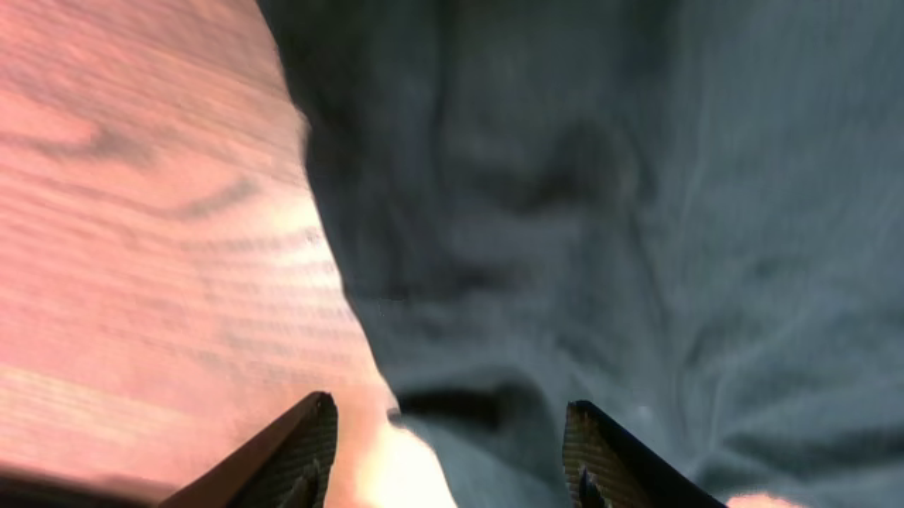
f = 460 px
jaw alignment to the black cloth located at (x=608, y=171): right by 1.7 in, up by 1.5 in
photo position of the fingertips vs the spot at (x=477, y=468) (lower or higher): higher
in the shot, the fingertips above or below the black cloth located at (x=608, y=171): below
